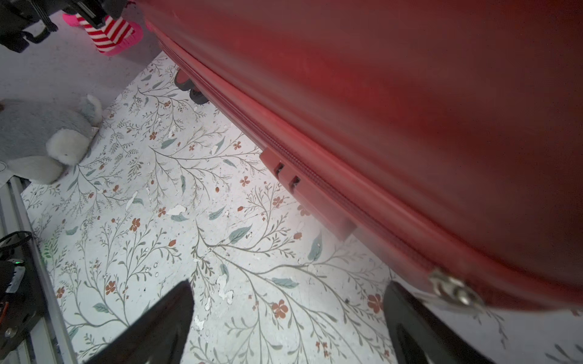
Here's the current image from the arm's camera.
**Question:** Compared with the jaws, is the zipper teeth located at (349, 205) on the left or the right?
(a) right
(b) left
**Answer:** a

**Question:** What's the z-distance of the zipper teeth located at (349, 205) from the camera?
(a) 2.2 cm
(b) 4.7 cm
(c) 10.1 cm
(d) 1.0 cm
**Answer:** c

**Question:** How much do I need to move up or down, in my own frame, to center the gripper on the zipper teeth located at (349, 205)?
(a) down 3.2 cm
(b) up 3.2 cm
**Answer:** b

